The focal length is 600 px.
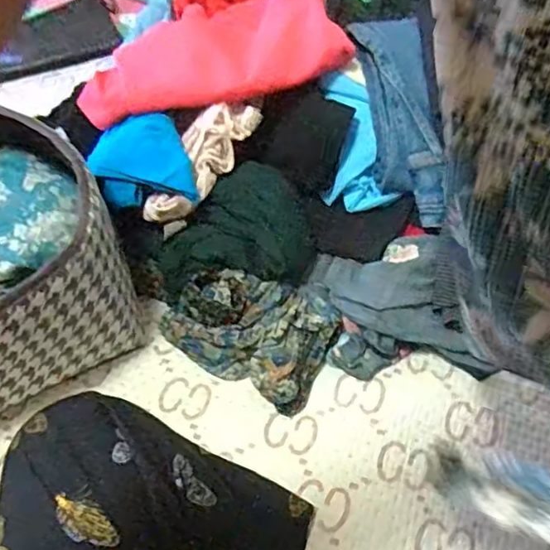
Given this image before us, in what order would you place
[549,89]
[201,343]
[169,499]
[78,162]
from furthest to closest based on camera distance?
[201,343] → [78,162] → [169,499] → [549,89]

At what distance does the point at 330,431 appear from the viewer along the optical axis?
603 mm

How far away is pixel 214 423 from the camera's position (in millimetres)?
620

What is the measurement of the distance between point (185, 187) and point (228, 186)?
46mm

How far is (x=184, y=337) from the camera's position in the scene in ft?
2.22

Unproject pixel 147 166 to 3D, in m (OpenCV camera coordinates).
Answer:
(-0.136, -0.117, 0.670)

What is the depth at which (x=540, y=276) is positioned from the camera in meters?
0.28

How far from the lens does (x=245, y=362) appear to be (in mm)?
653

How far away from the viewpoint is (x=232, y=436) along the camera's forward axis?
1.987 ft

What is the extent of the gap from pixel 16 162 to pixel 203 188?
0.23 meters

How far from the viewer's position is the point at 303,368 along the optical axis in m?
0.63

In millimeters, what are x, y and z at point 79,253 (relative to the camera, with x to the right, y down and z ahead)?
(-171, -18, 545)

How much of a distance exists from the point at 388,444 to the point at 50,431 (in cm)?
31.7

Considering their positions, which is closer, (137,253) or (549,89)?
(549,89)

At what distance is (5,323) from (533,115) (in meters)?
0.46

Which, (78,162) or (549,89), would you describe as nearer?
(549,89)

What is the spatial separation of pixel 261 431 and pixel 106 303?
200 mm

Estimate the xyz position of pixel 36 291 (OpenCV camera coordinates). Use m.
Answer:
(-0.203, 0.015, 0.527)

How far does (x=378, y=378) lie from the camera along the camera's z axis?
2.080ft

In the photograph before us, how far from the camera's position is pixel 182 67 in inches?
27.37

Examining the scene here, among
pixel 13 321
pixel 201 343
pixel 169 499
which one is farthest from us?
pixel 201 343

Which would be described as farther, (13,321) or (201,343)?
(201,343)

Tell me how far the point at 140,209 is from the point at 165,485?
1.119ft
